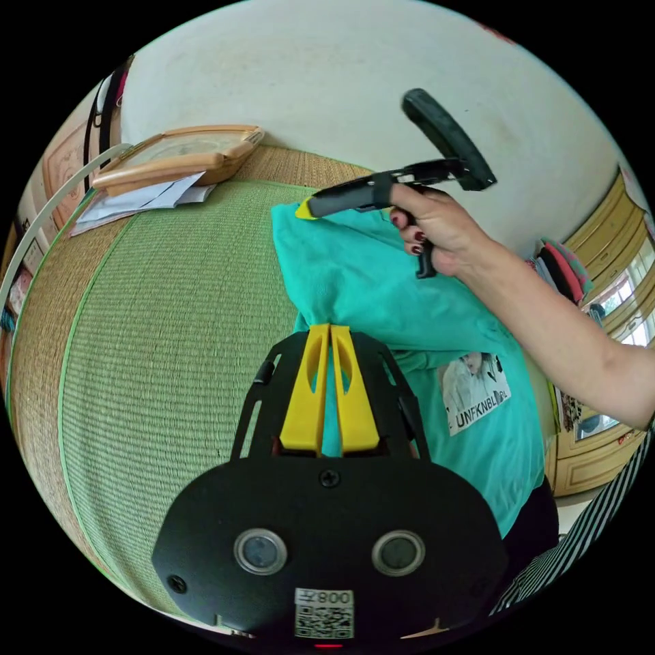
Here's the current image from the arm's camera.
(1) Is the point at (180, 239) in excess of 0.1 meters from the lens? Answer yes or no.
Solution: Yes
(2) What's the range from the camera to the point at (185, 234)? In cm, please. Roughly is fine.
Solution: 21 centimeters
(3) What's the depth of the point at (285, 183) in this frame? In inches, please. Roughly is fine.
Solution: 13 inches
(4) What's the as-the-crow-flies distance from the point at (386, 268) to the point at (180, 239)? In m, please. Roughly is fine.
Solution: 0.31 meters
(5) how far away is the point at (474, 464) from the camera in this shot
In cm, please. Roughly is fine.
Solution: 19 centimeters
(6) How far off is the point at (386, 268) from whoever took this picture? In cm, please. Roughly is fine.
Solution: 28 centimeters
